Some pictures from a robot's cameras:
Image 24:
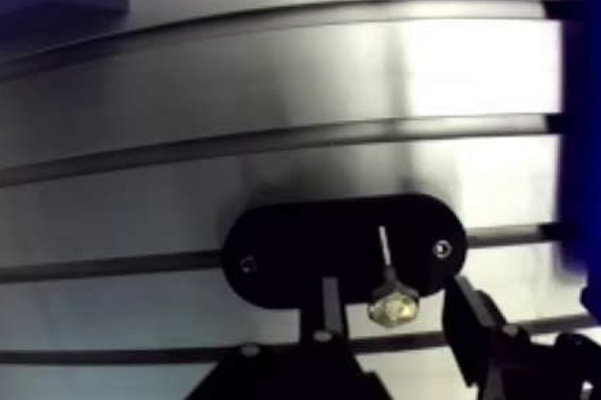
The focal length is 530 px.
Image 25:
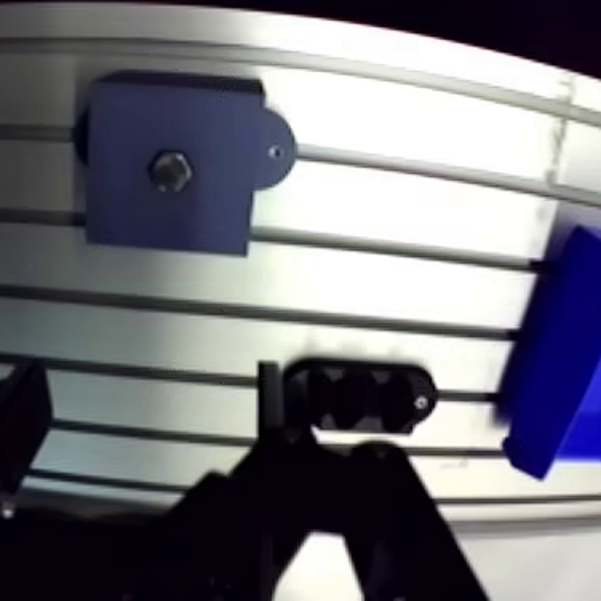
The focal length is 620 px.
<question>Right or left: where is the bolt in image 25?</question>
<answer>Left.</answer>
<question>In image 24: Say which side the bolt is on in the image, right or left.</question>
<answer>Right.</answer>
